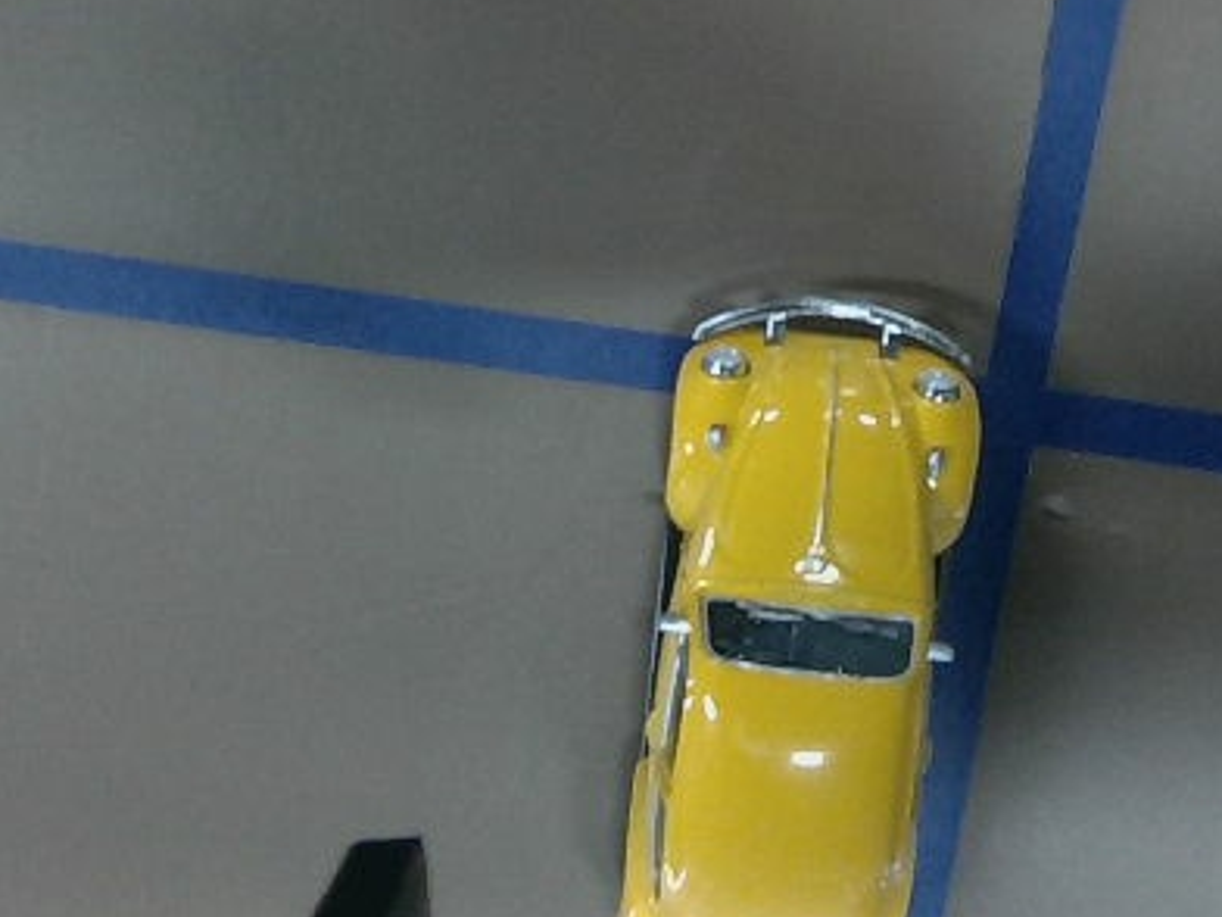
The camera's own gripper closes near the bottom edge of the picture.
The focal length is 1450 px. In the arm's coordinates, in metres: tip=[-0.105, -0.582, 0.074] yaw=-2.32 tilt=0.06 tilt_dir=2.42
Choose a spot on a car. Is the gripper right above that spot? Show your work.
Car: pixel (824, 428)
Going straight down, the gripper lands at: (836, 703)
Offset right in the picture ≈ 0.000 m
Offset up in the picture ≈ 0.037 m
Picture right, in the arm's axes = (cos(yaw), sin(yaw)) = (cos(-2.32), sin(-2.32)) = (-0.681, -0.732)
Picture up, in the arm's axes = (-sin(yaw), cos(yaw)) = (0.732, -0.681)
Move = offset right · picture right + offset up · picture up = 0.000 · (-0.681, -0.732) + 0.037 · (0.732, -0.681) = (0.027, -0.025) m
New position = tip + move = (-0.105, -0.582) + (0.027, -0.025) = (-0.078, -0.607) m
Distance to move = √(0.027² + (-0.025)²) = 0.037 m
Lined up (within 0.02 m)? 0.037 ≥ 0.02, so no
